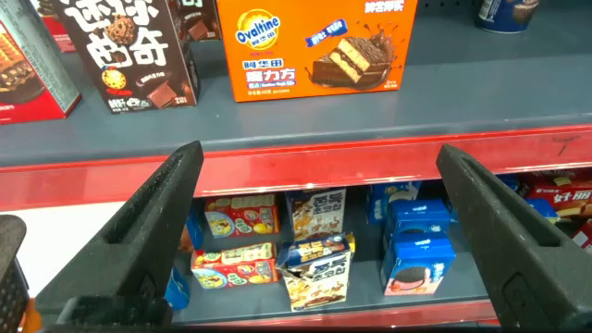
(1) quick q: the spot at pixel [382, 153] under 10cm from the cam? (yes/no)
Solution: No.
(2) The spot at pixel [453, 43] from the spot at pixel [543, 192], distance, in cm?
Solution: 41.9cm.
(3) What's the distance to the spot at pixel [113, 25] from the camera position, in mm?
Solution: 256mm.
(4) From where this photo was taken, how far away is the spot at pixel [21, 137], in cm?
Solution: 28.8cm.
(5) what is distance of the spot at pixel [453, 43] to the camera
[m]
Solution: 0.417m.
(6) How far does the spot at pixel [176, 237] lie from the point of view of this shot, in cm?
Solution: 10.1cm.
